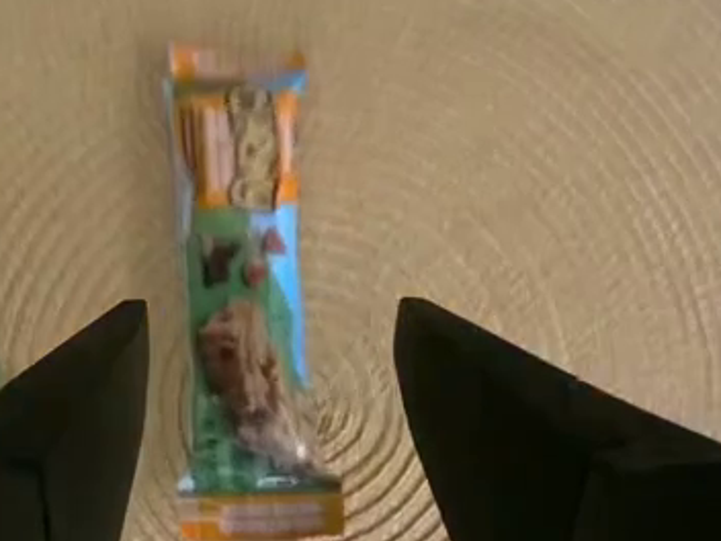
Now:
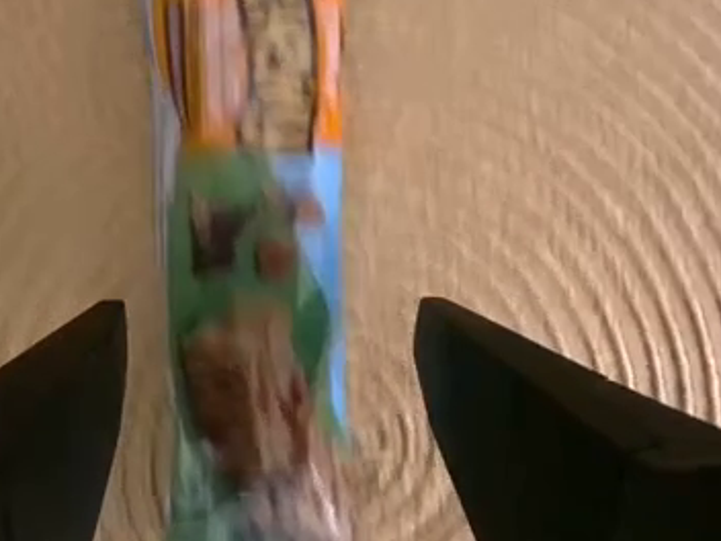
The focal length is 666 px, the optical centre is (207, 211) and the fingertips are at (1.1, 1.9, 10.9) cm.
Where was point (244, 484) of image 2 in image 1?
[240, 422]
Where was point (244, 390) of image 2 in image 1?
[237, 359]
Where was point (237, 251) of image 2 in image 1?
[231, 272]
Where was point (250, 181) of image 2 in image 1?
[238, 227]
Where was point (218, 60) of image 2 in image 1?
[215, 151]
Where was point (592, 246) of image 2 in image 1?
[477, 264]
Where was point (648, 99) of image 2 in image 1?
[509, 161]
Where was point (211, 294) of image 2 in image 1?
[215, 298]
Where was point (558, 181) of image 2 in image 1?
[450, 222]
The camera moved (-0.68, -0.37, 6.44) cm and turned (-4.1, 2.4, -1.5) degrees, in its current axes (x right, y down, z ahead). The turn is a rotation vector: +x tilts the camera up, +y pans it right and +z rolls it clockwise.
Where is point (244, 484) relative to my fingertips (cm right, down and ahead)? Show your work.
Match in image 1: (240, 422)
Lens distortion: small
Corrected for the turn = (240, 422) rotated by (4.1, -2.4, 1.5) degrees = (207, 371)
Shift in y = 371 - 484 = -113 px
Pixels from centre = 371 - 211 = 160 px
Depth = (focal length * move down - pixels from centre * move ahead) / shift = (666 * (-0.37) - 160 * 6.44) / (-113) = (-246.42 - 1030.4) / (-113) = -1276.82 / (-113) = 11.3 cm
Right of the camera = (x - centre x) * depth / focal length = (244 - 207) * 11.3 / 666 = 0.6 cm
Down from the camera = (y - centre y) * depth / focal length = (484 - 211) * 11.3 / 666 = 4.6 cm
Offset = (right, down, depth) - fingertips = (0.6, 4.6, 11.3) - (1.1, 1.9, 10.9) = (-0.5, 2.7, 0.4) cm
Between the fingers? no
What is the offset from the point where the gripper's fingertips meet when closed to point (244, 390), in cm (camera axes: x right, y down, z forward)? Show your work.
Match in image 1: (237, 359)
Lens distortion: small
Corrected for the turn = (237, 359) rotated by (4.1, -2.4, 1.5) degrees = (206, 310)
Shift in y = 310 - 390 = -80 px
Pixels from centre = 310 - 211 = 99 px
Depth = (focal length * move down - pixels from centre * move ahead) / shift = (666 * (-0.37) - 99 * 6.44) / (-80) = (-246.42 - 637.56) / (-80) = -883.98 / (-80) = 11.0 cm
Right of the camera = (x - centre x) * depth / focal length = (244 - 207) * 11.0 / 666 = 0.6 cm
Down from the camera = (y - centre y) * depth / focal length = (390 - 211) * 11.0 / 666 = 3.0 cm
Offset = (right, down, depth) - fingertips = (0.6, 3.0, 11.0) - (1.1, 1.9, 10.9) = (-0.5, 1.1, 0.1) cm
Between the fingers? maybe
